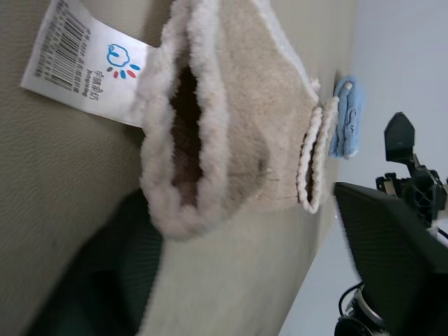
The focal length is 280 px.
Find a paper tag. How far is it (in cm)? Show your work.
Pixel: (85, 63)
Opposite edges: (36, 40), (138, 76)
Span in pixels = sqrt((138 - 36)**2 + (76 - 40)**2) = 108 px
Real span ~ 2.8 cm
Distance = focal length * real span / span in pixels = 280 * 2.8 / 108 = 7.3 cm
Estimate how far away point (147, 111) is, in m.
0.08
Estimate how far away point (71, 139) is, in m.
0.07
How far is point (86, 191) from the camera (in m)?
0.07
